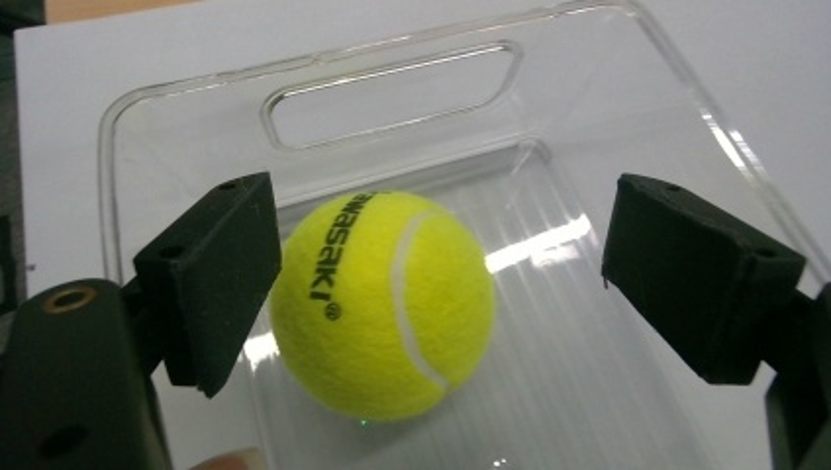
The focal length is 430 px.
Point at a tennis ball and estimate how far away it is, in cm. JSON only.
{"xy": [383, 302], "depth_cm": 10.8}
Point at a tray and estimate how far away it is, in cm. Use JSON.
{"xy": [392, 93], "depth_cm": 20.6}
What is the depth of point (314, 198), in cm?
18.0
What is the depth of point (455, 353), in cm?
11.6
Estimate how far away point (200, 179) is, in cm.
18.1
